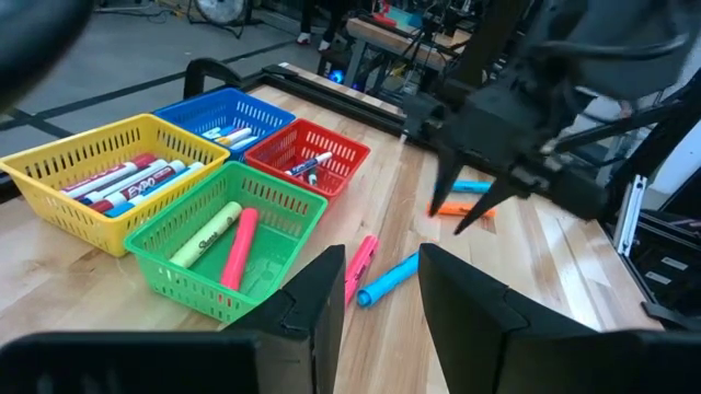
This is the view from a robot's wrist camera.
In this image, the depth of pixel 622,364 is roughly 4 cm.
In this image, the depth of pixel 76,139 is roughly 32 cm.
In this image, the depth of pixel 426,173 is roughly 63 cm.
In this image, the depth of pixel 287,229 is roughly 39 cm.
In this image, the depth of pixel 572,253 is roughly 55 cm.
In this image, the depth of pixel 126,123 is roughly 37 cm.
